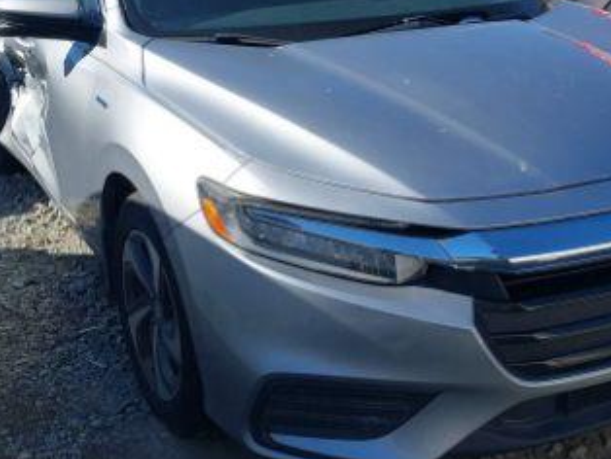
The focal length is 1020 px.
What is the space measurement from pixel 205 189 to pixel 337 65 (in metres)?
0.65

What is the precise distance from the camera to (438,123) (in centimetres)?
261

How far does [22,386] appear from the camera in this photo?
11.6ft

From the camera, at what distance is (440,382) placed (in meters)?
2.31

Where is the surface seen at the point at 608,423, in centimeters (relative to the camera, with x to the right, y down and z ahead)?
(73, 47, 244)

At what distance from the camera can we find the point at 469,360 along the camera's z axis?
7.47ft

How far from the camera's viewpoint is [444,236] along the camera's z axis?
2.29m

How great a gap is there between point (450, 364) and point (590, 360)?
349mm

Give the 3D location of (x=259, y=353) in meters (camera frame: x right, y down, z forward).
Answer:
(-0.11, 0.29, 2.44)

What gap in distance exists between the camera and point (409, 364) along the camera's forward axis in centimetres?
231

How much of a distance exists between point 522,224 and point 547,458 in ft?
3.00

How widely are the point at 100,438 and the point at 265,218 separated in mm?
1117

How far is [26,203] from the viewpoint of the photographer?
5.31 meters

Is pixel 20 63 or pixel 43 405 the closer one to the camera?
pixel 43 405

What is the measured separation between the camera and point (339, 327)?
2.33 m

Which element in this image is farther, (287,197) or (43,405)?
(43,405)

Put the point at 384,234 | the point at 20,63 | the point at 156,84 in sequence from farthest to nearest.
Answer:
the point at 20,63
the point at 156,84
the point at 384,234

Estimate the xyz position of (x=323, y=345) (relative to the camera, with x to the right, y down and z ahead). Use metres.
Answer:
(0.04, 0.27, 2.35)

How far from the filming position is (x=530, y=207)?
91.2 inches

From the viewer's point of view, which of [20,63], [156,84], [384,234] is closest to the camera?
[384,234]

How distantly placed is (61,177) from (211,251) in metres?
1.47

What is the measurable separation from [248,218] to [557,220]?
2.39 feet
